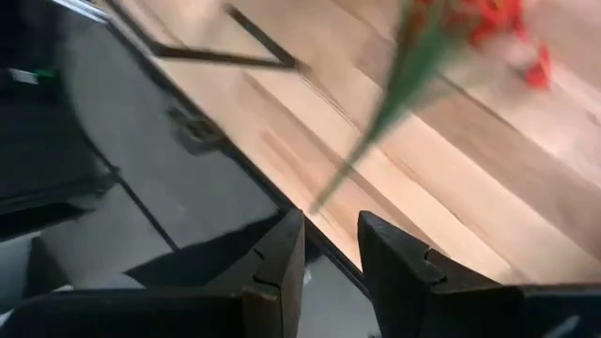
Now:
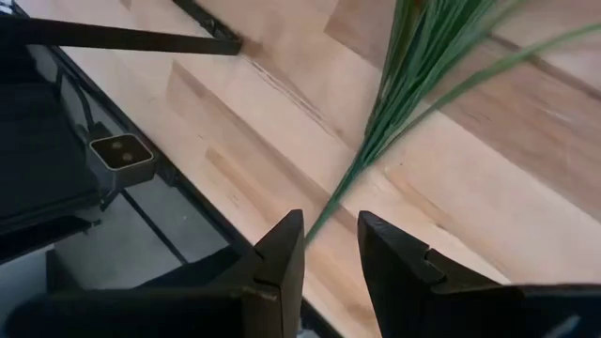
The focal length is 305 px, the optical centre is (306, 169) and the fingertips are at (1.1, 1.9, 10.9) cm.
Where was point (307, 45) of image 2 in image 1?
[339, 69]
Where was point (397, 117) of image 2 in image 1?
[391, 114]
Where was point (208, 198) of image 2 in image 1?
[258, 165]
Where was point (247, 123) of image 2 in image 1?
[295, 116]
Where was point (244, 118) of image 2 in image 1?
[294, 113]
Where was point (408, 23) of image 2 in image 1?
[399, 63]
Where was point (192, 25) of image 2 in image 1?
[262, 49]
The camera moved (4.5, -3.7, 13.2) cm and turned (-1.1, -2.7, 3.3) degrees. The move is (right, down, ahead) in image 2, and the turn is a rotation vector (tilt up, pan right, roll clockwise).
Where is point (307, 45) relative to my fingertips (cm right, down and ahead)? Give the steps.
Match in image 1: (339, 69)
Lens distortion: small
With the camera's turn undone = (339, 69) rotated by (1.1, 2.7, -3.3) degrees = (348, 60)
Shift in x = 348 − 307 = 41 px
Pixels from centre = 348 − 306 = 42 px
Depth = (focal length × move right − pixels from centre × move ahead) ÷ shift = (305 × 4.5 − 42 × 13.2) ÷ 41 = (1372.5 − 554.4) ÷ 41 = 818.1 ÷ 41 = 20.0 cm
Right of the camera = (x − centre x) × depth ÷ focal length = (307 − 306) × 20.0 ÷ 305 = 0.1 cm
Down from the camera = (y − centre y) × depth ÷ focal length = (45 − 169) × 20.0 ÷ 305 = -8.1 cm
From the fingertips = (right, down, depth) − fingertips = (0.1, -8.1, 20.0) − (1.1, 1.9, 10.9) = (-1.0, -10.0, 9.1) cm
Between the fingers? no
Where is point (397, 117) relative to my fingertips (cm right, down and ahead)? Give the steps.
Match in image 1: (391, 114)
Lens distortion: small, but the shift is too small to rely on once the turn is undone
Depth by eye ≈ 16.8 cm
Right of the camera = (x − centre x) × depth ÷ focal length = (397 − 306) × 16.8 ÷ 305 = 5.0 cm
Down from the camera = (y − centre y) × depth ÷ focal length = (117 − 169) × 16.8 ÷ 305 = -2.9 cm
From the fingertips = (right, down, depth) − fingertips = (5.0, -2.9, 16.8) − (1.1, 1.9, 10.9) = (3.9, -4.8, 5.9) cm
Between the fingers? no
